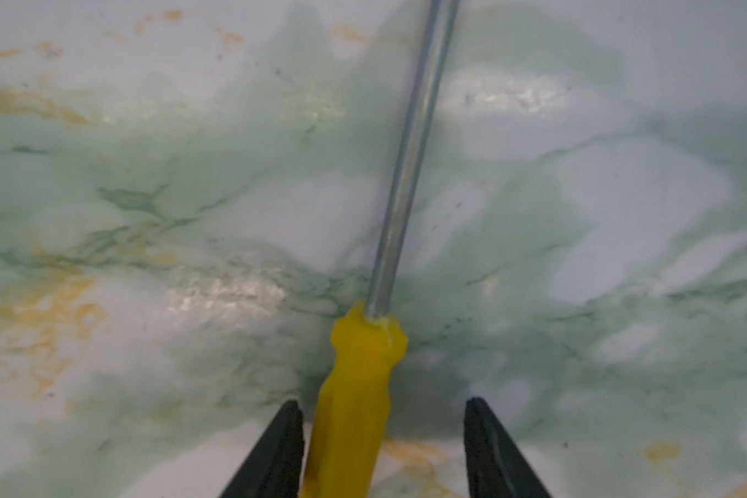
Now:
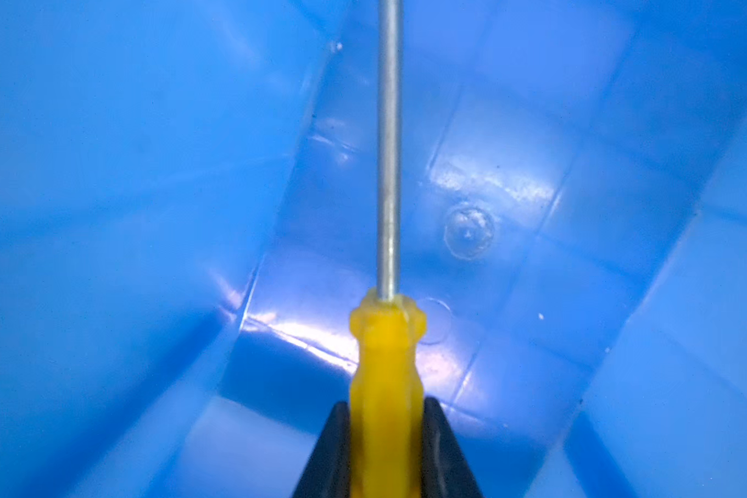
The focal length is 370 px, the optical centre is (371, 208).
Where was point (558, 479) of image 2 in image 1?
out of view
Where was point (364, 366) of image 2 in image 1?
moved
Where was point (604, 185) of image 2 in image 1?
out of view
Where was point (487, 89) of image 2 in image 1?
out of view
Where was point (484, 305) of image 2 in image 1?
out of view
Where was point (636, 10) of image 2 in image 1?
out of view
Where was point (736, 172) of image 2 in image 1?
out of view
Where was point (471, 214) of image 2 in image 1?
out of view
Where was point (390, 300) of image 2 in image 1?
moved
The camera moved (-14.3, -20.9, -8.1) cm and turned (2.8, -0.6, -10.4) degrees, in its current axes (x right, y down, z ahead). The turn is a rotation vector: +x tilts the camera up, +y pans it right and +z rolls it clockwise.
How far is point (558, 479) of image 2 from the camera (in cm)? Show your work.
In image 1: out of view, so can't triangulate
Estimated depth ~ 13.4 cm
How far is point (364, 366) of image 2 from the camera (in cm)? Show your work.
In image 1: it moved, so can't triangulate
Estimated depth ~ 8.1 cm
